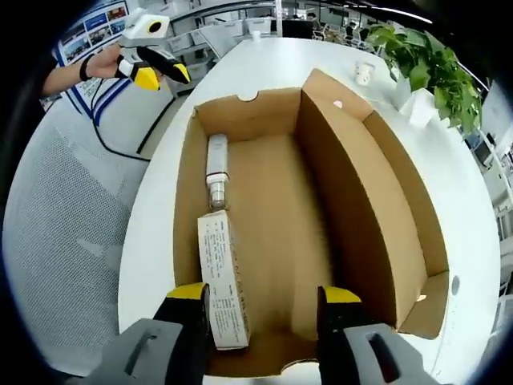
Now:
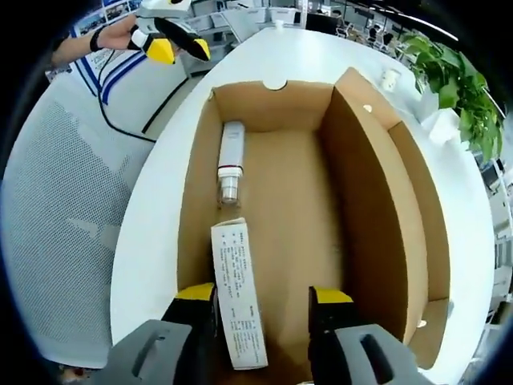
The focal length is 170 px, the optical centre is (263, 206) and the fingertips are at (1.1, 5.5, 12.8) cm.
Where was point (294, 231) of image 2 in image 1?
[279, 225]
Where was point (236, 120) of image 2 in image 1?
[219, 133]
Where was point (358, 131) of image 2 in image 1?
[326, 127]
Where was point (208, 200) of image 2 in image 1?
[199, 204]
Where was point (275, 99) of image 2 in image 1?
[251, 109]
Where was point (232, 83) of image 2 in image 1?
[211, 100]
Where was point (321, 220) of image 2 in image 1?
[304, 213]
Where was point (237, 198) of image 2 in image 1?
[225, 200]
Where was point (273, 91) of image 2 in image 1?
[247, 102]
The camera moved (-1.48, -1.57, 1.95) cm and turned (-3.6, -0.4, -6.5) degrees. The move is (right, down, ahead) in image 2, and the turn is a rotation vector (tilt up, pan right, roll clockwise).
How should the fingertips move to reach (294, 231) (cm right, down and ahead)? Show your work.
In image 1: (279, 225)
Lens distortion: small
Without the rotation = (279, 225) rotated by (3.6, 0.4, 6.5) degrees = (278, 216)
Disparity in x = 278 − 294 = -16 px
Pixels from centre = 278 − 263 = 15 px
Depth = (focal length × move right − pixels from centre × move ahead) / disparity = (170 × (-1.48) − 15 × 1.95) / (-16) = (-251.6 − 29.25) / (-16) = -280.85 / (-16) = 17.6 cm
Right of the camera = (x − centre x) × depth / focal length = (294 − 263) × 17.6 / 170 = 3.2 cm
Down from the camera = (y − centre y) × depth / focal length = (231 − 206) × 17.6 / 170 = 2.6 cm
From the fingertips = (right, down, depth) − fingertips = (3.2, 2.6, 17.6) − (1.1, 5.5, 12.8) = (2.1, -2.9, 4.8) cm
Between the fingers? no
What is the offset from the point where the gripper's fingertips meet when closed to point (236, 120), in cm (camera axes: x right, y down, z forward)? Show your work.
In image 1: (219, 133)
Lens distortion: small
Without the rotation = (219, 133) rotated by (3.6, 0.4, 6.5) degrees = (228, 115)
Disparity in x = 228 − 236 = -8 px, too small to triangulate
Depth ≈ 21.2 cm
Right of the camera ≈ -3.8 cm
Down from the camera ≈ -12.0 cm
From the fingertips = (right, down, depth) − fingertips = (-3.8, -12.0, 21.2) − (1.1, 5.5, 12.8) = (-4.9, -17.5, 8.4) cm
Between the fingers? no
